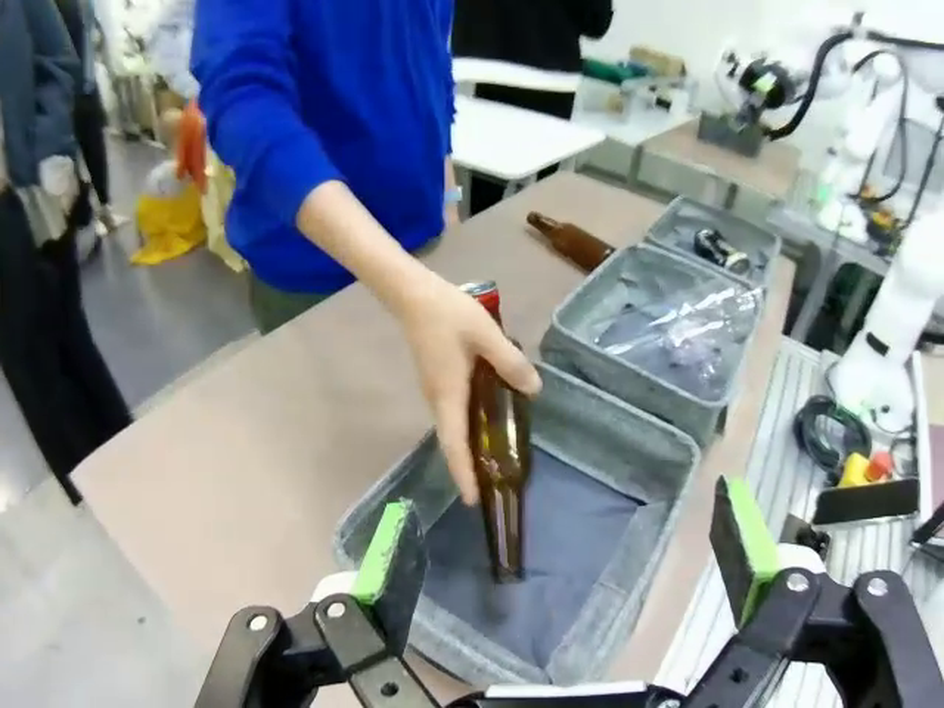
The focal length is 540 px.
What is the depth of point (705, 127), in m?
2.08
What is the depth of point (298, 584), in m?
0.42
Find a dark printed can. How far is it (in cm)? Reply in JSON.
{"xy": [727, 251], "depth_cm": 90.8}
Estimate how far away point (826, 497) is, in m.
0.62
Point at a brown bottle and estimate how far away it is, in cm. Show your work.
Pixel: (503, 456)
Edge pixels: (496, 375), (507, 580)
Apparent span = sqrt((507 - 496)^2 + (580 - 375)^2) = 205 px
Actual span ≈ 15.3 cm
Depth = focal length * actual span / apparent span = 540 * 15.3 / 205 = 40.3 cm
